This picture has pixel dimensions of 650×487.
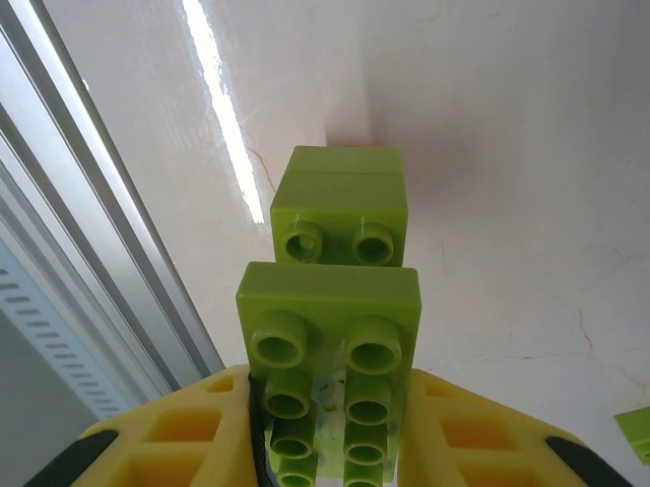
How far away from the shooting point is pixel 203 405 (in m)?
0.072

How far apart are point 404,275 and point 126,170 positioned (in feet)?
0.539

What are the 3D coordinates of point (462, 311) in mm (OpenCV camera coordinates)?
(78, 38, 223)

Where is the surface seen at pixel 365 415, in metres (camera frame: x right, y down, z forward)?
(0.008, 0.034, 0.078)

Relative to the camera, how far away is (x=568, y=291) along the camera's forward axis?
208 millimetres

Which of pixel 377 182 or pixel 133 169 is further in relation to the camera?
pixel 133 169

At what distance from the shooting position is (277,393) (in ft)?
0.250

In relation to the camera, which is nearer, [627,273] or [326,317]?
[326,317]

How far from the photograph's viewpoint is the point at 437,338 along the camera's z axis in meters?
0.237

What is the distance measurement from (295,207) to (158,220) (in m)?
0.137

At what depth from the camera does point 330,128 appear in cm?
16.8

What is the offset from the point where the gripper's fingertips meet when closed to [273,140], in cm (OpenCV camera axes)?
(-2.3, -7.8, 7.9)

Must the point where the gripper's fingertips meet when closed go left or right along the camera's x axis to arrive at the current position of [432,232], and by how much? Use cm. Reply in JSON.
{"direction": "right", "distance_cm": 5.2}

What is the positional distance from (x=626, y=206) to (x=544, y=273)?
0.153 ft

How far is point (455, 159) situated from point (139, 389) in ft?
0.904

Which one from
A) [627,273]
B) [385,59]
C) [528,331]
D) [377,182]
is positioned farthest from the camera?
[528,331]

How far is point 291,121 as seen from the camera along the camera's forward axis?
16.7 centimetres

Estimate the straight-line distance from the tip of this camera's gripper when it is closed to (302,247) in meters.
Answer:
0.033

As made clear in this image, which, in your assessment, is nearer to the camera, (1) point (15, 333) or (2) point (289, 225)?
(2) point (289, 225)

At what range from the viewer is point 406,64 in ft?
0.492

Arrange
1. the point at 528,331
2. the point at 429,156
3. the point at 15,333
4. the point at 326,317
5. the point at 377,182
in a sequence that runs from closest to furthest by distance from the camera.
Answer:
the point at 326,317
the point at 377,182
the point at 429,156
the point at 528,331
the point at 15,333

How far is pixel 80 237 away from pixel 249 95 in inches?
5.09

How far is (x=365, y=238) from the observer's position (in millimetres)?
92

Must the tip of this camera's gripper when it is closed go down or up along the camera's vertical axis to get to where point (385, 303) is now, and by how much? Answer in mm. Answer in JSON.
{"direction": "up", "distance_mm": 23}

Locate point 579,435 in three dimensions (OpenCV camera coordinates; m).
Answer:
(0.185, 0.139, 0.285)

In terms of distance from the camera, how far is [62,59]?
0.526 feet

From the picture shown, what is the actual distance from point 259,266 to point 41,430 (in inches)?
15.73
